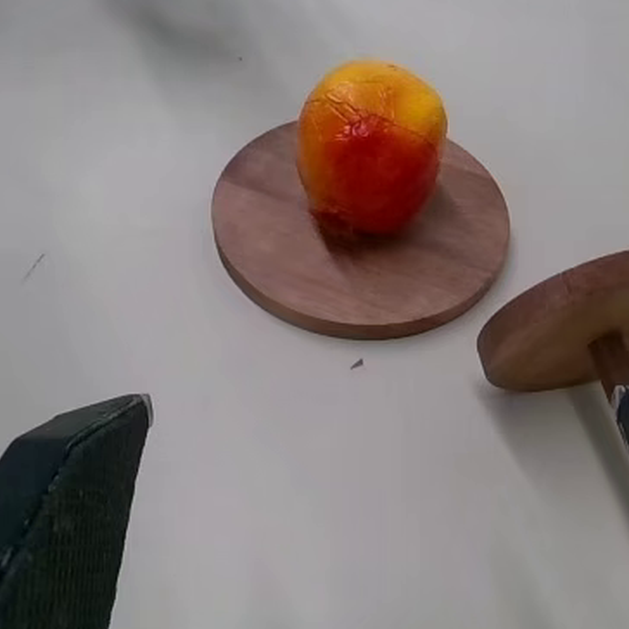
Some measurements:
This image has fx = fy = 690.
In reality, the orange-red fruit seen at <372, 125> is 5.9 centimetres wide.
